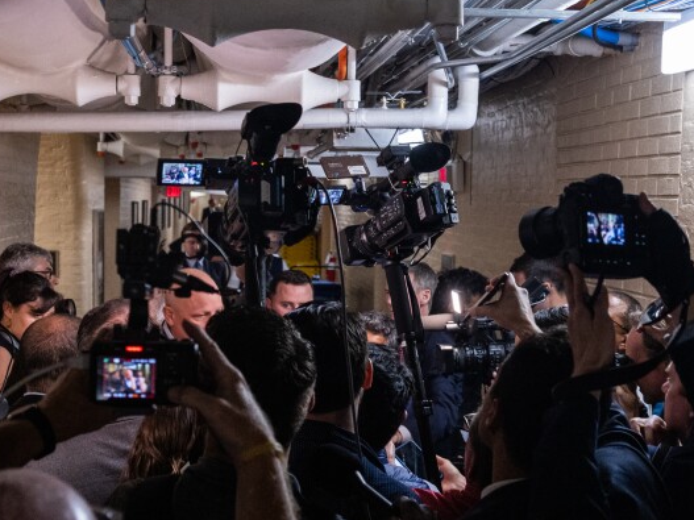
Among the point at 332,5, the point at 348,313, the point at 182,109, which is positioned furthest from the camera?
the point at 182,109

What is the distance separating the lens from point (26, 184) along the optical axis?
261 inches

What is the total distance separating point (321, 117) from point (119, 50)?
1411mm

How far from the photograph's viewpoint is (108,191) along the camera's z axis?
1289 cm

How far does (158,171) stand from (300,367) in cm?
183

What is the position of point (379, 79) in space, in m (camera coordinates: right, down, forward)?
(0.26, -1.46, 6.95)

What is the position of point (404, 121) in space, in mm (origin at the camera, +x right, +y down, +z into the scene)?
(398, -958, 5943)

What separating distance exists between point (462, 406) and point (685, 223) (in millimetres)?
1520

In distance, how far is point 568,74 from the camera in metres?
5.79

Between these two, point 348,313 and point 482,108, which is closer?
point 348,313

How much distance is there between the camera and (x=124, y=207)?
12966mm

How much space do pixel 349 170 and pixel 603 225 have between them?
5.41ft

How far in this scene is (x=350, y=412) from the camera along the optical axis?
6.24 feet

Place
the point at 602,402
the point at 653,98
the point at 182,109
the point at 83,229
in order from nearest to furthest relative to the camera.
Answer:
1. the point at 602,402
2. the point at 653,98
3. the point at 182,109
4. the point at 83,229

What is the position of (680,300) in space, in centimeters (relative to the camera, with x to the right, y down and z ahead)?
(65, 8, 167)

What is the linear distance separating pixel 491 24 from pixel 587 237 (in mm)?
3194

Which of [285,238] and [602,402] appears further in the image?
[285,238]

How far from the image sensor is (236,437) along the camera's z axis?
1064 millimetres

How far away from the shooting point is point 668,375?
261cm

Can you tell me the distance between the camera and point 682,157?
440cm

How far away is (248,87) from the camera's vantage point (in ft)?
16.9

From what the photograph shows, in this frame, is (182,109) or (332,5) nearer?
(332,5)

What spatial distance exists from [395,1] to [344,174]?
2.14 ft
